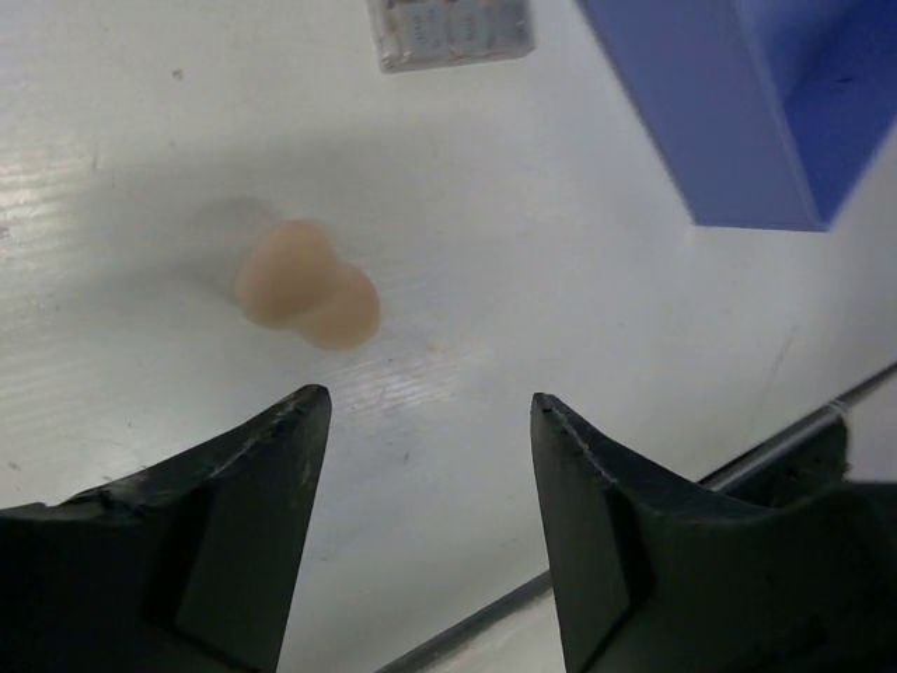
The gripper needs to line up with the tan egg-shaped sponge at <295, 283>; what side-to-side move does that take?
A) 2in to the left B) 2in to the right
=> A
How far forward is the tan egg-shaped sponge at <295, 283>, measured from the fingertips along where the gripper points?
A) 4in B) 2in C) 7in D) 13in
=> B
